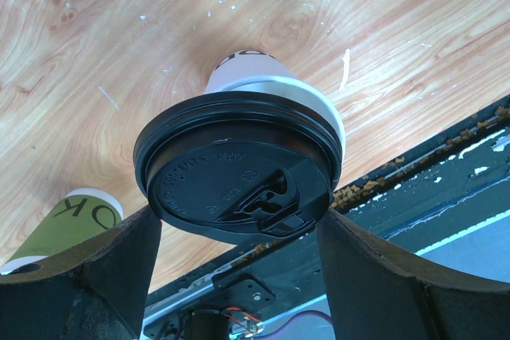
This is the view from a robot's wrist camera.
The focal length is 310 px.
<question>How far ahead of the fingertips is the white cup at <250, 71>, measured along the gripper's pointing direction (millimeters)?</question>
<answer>65</answer>
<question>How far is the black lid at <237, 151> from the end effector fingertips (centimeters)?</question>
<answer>5.1</answer>
